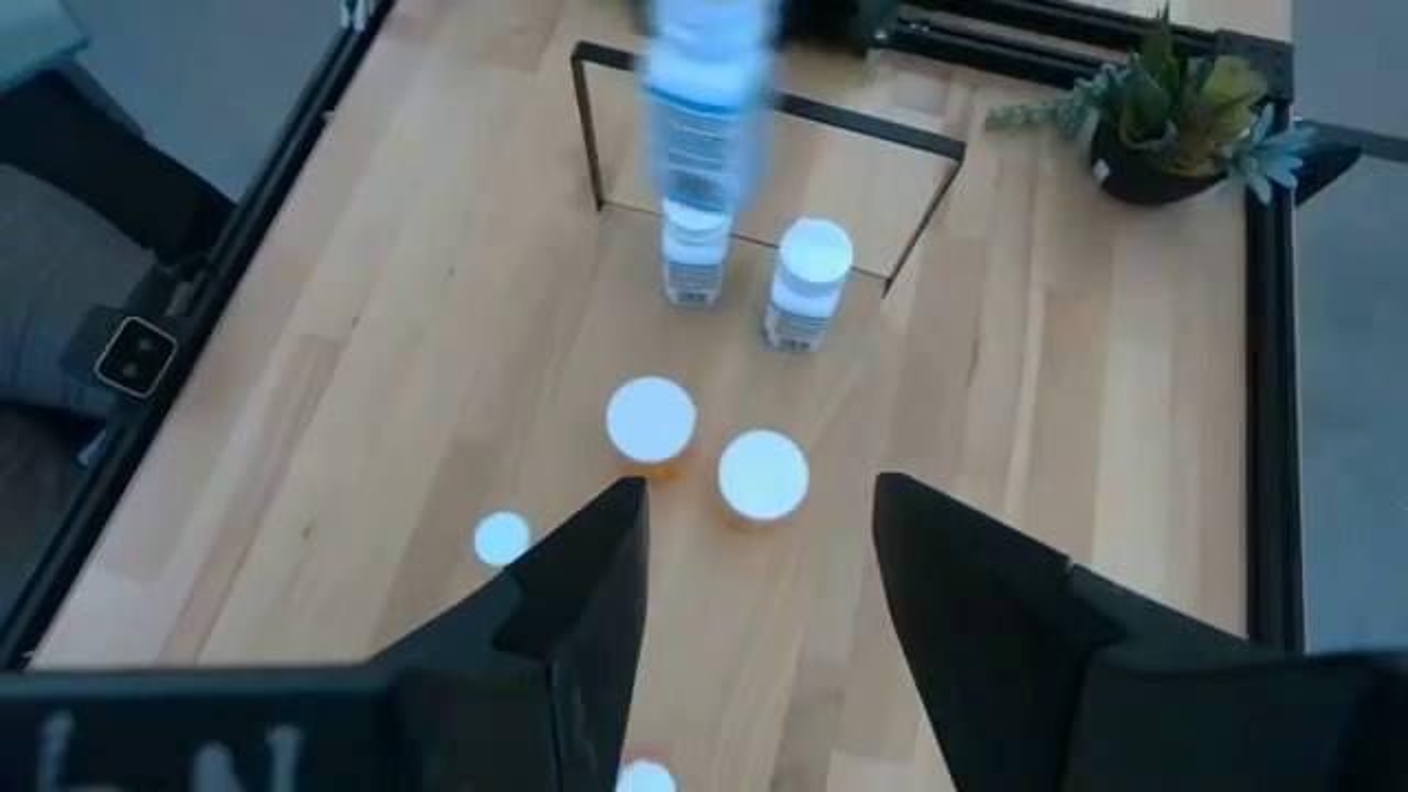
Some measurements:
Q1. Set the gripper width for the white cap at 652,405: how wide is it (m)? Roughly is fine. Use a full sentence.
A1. To fit around the white cap at 652,405, the fingers should spread 0.04 meters.

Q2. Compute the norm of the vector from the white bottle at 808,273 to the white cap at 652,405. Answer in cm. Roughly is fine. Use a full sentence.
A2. Going straight from the white bottle at 808,273 to the white cap at 652,405 covers 11 centimeters.

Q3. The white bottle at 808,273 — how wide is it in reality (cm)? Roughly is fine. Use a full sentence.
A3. The white bottle at 808,273 has a width of 4 centimeters.

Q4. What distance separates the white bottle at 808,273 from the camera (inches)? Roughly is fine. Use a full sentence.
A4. The distance from the camera to the white bottle at 808,273 is 15 inches.

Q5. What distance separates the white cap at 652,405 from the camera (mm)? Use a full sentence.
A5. Measured from the camera, the white cap at 652,405 is 364 millimeters away.

